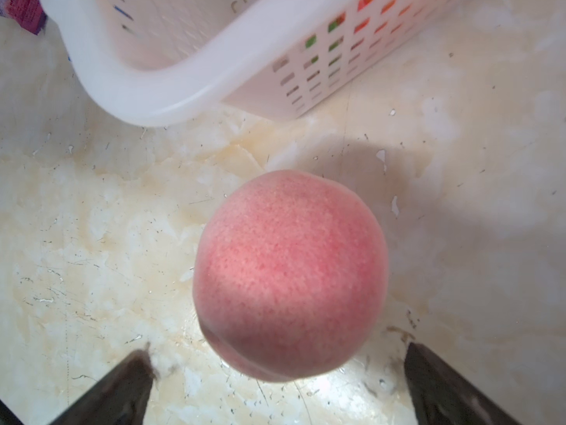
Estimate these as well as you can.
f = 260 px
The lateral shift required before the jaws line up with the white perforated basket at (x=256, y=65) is 6 mm left.
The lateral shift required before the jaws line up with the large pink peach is 3 mm right.
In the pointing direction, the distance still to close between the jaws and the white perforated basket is 11 mm.
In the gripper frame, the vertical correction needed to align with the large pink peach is 36 mm up.
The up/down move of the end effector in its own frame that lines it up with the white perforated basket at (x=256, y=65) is 90 mm up.
